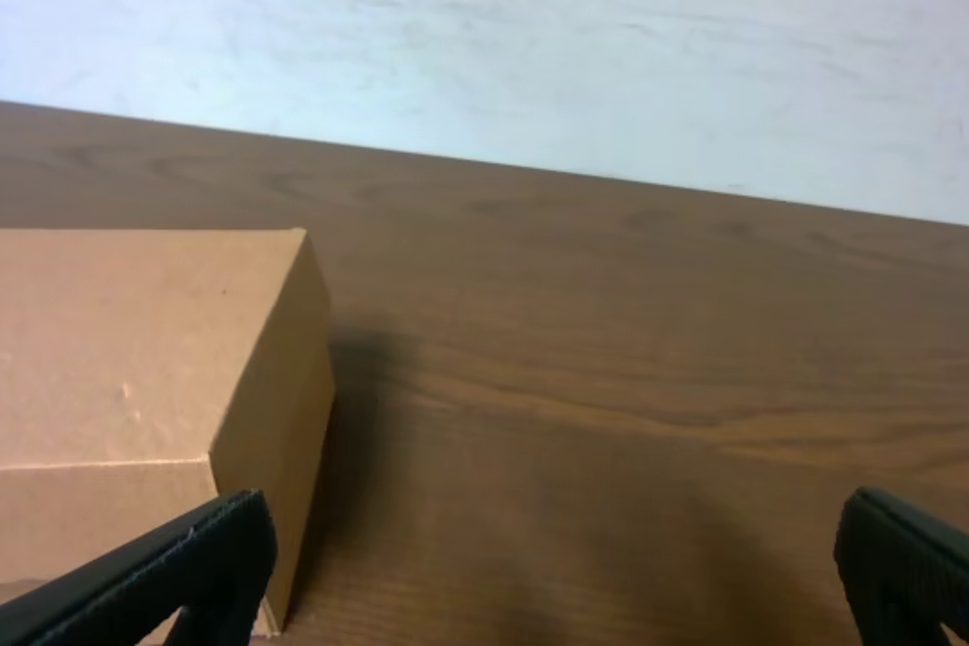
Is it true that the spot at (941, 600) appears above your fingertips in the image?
No.
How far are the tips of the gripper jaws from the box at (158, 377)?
14.5 cm from the fingertips.
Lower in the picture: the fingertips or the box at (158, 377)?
In the picture, the fingertips appear lower than the box at (158, 377).
